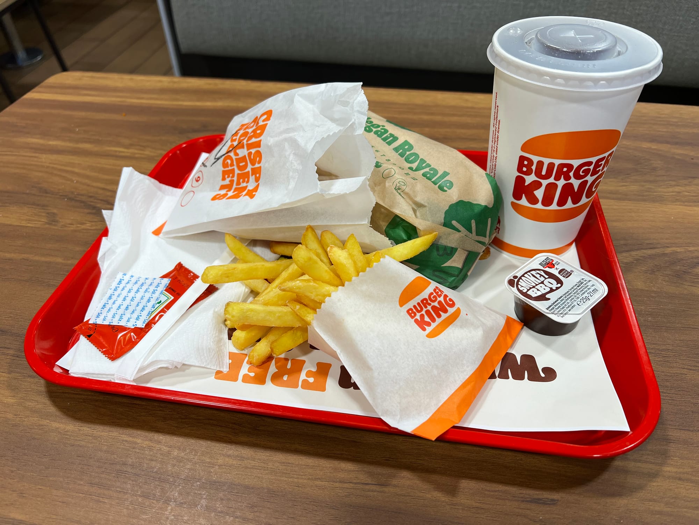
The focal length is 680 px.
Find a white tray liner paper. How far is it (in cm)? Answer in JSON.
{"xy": [492, 403], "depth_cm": 40.6}
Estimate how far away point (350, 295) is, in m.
0.400
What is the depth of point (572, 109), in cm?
41.6
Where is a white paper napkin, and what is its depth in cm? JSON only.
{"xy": [156, 260], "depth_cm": 49.7}
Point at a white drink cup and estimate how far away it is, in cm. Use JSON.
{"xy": [559, 121], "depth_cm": 42.4}
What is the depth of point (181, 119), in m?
0.670
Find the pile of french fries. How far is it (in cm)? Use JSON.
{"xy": [293, 287], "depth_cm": 39.8}
